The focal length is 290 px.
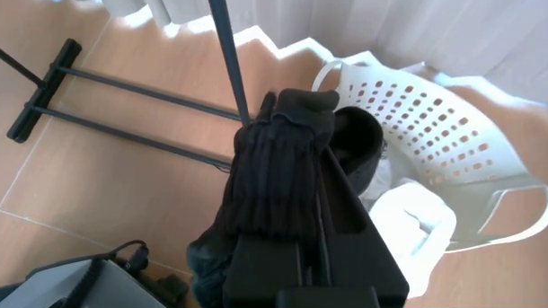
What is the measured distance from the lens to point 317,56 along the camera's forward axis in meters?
1.079

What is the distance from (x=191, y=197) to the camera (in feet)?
2.950

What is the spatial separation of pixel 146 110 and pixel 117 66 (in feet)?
0.754

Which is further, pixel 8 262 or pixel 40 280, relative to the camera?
pixel 8 262

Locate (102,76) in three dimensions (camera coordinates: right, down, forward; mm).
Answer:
(-618, -279, 1049)

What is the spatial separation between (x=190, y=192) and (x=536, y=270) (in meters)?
1.036

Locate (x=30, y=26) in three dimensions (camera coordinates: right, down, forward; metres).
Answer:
(-0.943, -0.496, 1.125)

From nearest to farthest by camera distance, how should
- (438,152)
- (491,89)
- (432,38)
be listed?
(438,152)
(432,38)
(491,89)

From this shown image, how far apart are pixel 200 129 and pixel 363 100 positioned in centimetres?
52.9

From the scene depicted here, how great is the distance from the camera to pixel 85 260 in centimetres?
60.4

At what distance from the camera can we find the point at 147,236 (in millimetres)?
865

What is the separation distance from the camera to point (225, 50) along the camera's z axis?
487 mm

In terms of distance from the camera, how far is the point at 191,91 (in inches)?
40.40

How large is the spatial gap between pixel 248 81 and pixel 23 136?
0.771 metres

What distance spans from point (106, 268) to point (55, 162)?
0.539 m

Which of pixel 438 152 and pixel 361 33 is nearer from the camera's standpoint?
pixel 438 152

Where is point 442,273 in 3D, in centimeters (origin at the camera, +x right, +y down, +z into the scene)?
(48.1, 34.1, 82.3)

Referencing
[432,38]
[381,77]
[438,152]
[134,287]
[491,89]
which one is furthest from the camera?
[491,89]

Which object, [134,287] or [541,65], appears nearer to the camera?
[134,287]

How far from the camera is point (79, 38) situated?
1105 mm

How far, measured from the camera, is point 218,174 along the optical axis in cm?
92.2

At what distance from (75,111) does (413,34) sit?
44.54 inches

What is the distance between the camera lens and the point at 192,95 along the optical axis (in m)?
1.021
